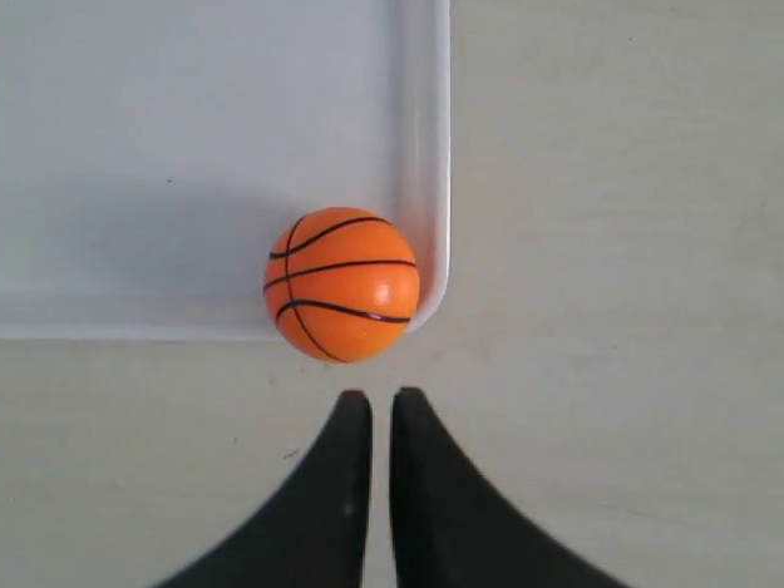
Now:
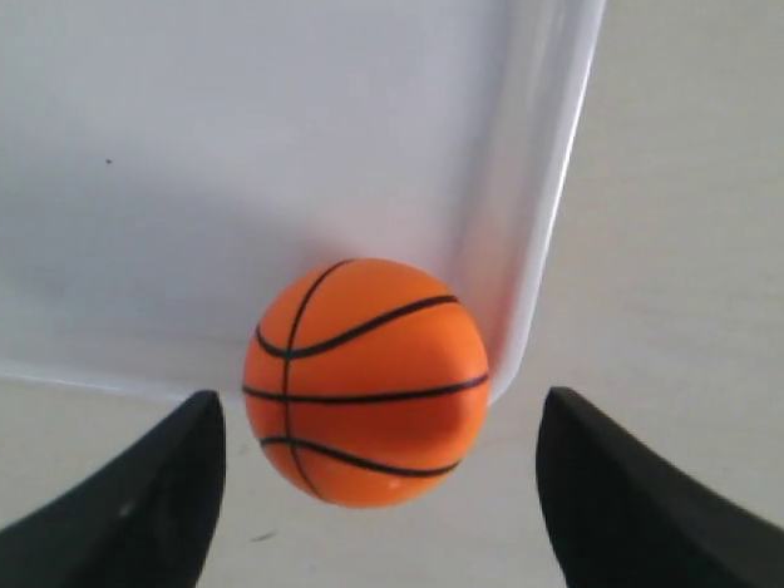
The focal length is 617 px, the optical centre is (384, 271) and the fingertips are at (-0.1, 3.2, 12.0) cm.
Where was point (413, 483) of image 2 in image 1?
[375, 330]
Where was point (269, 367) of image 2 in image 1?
[277, 265]
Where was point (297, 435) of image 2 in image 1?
[297, 297]
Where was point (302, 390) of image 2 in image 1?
[297, 269]
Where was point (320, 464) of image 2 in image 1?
[313, 315]
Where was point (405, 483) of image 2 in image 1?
[370, 330]
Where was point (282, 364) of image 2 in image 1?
[284, 260]
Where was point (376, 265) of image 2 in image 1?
[334, 207]
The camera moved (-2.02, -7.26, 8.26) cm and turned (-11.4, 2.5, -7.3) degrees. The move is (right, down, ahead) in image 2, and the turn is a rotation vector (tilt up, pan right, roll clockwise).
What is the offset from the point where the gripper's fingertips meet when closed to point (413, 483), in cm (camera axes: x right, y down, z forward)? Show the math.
In image 1: (375, 330)
Lens distortion: small
With the camera's turn undone = (375, 330) rotated by (11.4, -2.5, 7.3) degrees = (348, 204)
Parallax in y = 204 - 483 = -279 px
Pixels from centre = 204 - 271 = -67 px
Depth = (focal length * move down - pixels from centre * move ahead) / parallax = (617 * (-7.26) - (-67) * 8.26) / (-279) = (-4479.42 - (-553.42)) / (-279) = -3926 / (-279) = 14.1 cm
Right of the camera = (x - centre x) * depth / focal length = (413 - 384) * 14.1 / 617 = 0.7 cm
Down from the camera = (y - centre y) * depth / focal length = (483 - 271) * 14.1 / 617 = 4.8 cm
From the fingertips = (right, down, depth) - fingertips = (0.7, 4.8, 14.1) - (-0.1, 3.2, 12.0) = (0.8, 1.6, 2.1) cm
If I closed now, would that point be between the fingertips? no
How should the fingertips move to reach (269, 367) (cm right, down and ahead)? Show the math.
In image 1: (277, 265)
Lens distortion: small
With the camera's turn undone = (277, 265) rotated by (11.4, -2.5, 7.3) degrees = (256, 124)
Parallax in y = 124 - 367 = -243 px
Pixels from centre = 124 - 271 = -147 px
Depth = (focal length * move down - pixels from centre * move ahead) / parallax = (617 * (-7.26) - (-147) * 8.26) / (-243) = (-4479.42 - (-1214.22)) / (-243) = -3265.2 / (-243) = 13.4 cm
Right of the camera = (x - centre x) * depth / focal length = (269 - 384) * 13.4 / 617 = -2.5 cm
Down from the camera = (y - centre y) * depth / focal length = (367 - 271) * 13.4 / 617 = 2.1 cm
From the fingertips = (right, down, depth) - fingertips = (-2.5, 2.1, 13.4) - (-0.1, 3.2, 12.0) = (-2.4, -1.1, 1.4) cm
If I closed now, would that point be between the fingertips? no
